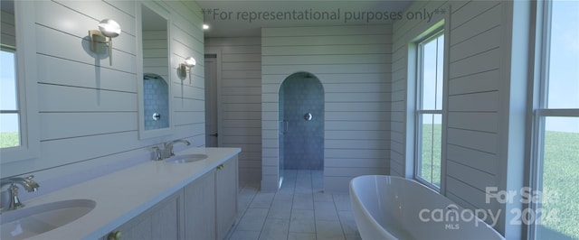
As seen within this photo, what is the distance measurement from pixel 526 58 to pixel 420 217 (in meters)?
1.43

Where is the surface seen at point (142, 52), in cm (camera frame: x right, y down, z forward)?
(-116, -53, 193)

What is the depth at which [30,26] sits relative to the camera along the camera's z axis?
1.12 metres

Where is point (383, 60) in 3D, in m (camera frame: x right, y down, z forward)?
(1.39, -0.89, 3.61)

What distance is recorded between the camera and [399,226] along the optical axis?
7.58 ft

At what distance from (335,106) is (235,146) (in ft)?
6.08

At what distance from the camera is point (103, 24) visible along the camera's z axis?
4.91 ft

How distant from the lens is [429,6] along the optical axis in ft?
8.18

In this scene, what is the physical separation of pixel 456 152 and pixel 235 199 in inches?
83.4

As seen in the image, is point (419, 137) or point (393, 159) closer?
point (419, 137)

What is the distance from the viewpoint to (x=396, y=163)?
3.38 m

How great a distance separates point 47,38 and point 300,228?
8.22ft

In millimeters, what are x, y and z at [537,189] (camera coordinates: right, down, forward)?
(1480, 418, 1453)

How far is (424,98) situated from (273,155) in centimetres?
225

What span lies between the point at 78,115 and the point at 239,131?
2912 mm

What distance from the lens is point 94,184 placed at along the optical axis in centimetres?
138

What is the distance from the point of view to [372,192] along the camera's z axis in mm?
2539

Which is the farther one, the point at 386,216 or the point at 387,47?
the point at 387,47

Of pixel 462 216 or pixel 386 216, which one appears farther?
pixel 386 216

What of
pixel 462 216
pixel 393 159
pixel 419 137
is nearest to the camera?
pixel 462 216

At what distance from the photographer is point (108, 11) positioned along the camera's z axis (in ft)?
5.28

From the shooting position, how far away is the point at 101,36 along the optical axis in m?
1.52

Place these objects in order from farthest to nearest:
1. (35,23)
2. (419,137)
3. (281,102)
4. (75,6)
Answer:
(281,102) → (419,137) → (75,6) → (35,23)
